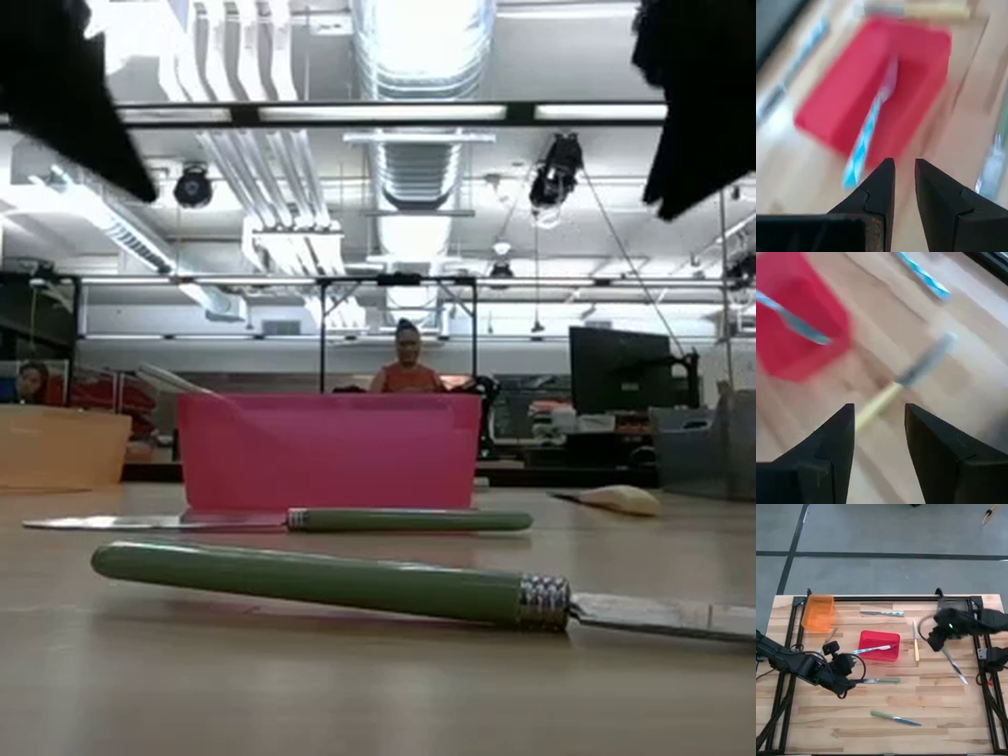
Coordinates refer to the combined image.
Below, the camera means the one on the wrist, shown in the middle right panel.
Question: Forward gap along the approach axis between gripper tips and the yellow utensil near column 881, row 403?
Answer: The axial distance from the jaws to the yellow utensil near column 881, row 403 is 6.9 inches.

